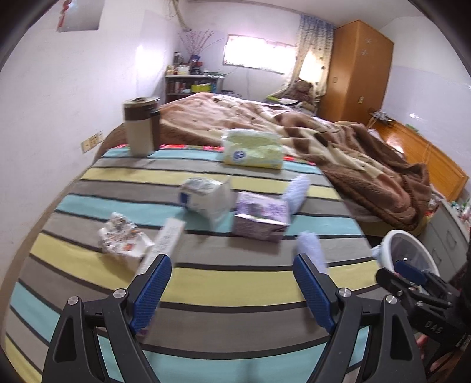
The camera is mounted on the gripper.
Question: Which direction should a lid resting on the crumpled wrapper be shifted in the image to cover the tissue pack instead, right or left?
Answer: Right

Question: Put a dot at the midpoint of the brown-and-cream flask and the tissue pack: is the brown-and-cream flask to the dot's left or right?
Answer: Left

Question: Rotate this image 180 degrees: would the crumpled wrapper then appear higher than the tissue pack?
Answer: Yes

